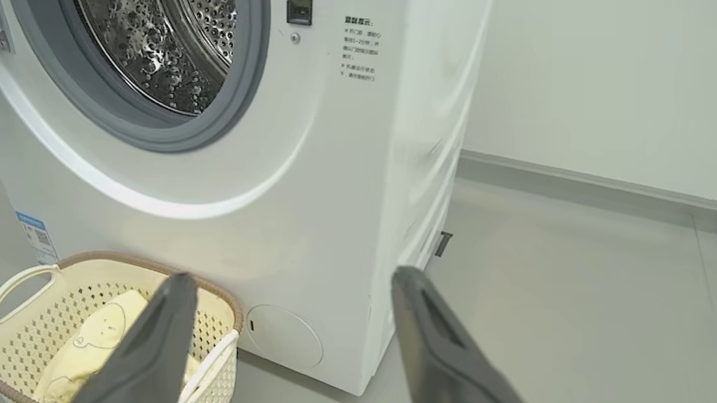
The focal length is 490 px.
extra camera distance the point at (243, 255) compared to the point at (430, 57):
4.2 inches.
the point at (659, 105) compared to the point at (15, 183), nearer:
The point at (15, 183).
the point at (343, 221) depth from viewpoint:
18.6 inches.
